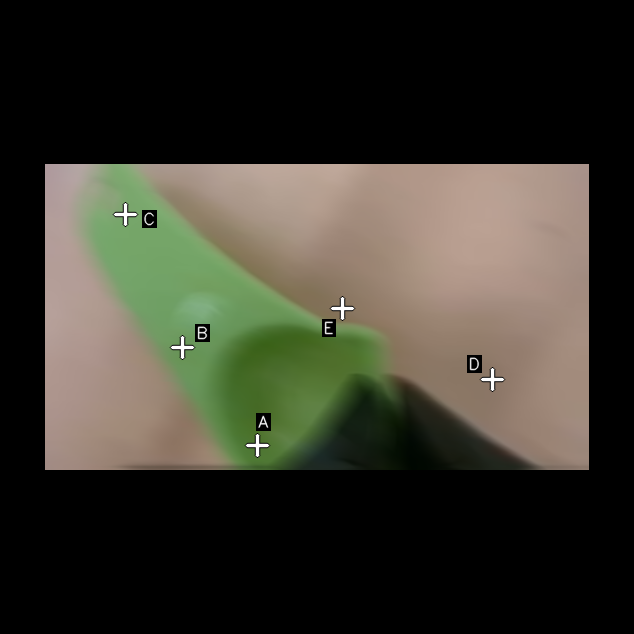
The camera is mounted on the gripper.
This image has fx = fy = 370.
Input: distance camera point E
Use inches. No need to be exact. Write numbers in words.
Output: Five inches.
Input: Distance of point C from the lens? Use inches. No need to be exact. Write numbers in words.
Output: Five inches.
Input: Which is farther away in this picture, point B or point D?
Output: Point D.
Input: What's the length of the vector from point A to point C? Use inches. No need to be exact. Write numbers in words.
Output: Three inches.
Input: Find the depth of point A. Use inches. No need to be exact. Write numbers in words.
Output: Five inches.
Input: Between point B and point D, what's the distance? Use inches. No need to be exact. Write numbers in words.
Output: Four inches.
